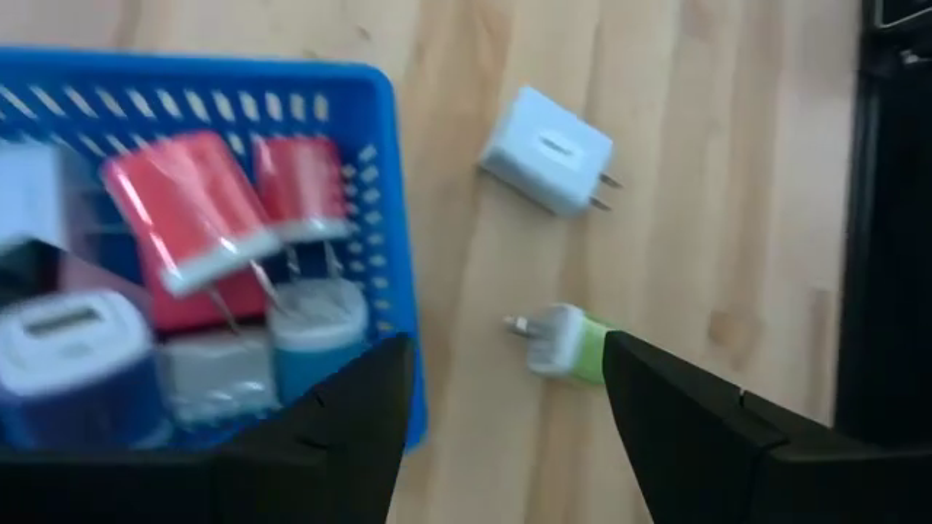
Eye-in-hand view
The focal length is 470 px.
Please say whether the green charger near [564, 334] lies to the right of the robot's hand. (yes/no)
Yes
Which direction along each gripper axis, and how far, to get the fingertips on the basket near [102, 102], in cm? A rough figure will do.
Measured from the fingertips in the end effector's frame, the basket near [102, 102] lies 11 cm to the left, 5 cm up and 3 cm forward.
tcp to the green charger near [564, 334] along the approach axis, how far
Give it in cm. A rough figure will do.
About 7 cm.
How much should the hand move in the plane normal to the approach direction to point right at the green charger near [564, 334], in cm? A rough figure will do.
It's 3 cm to the right and 3 cm down in the gripper's frame.
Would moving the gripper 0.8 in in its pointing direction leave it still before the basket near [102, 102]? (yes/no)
Yes
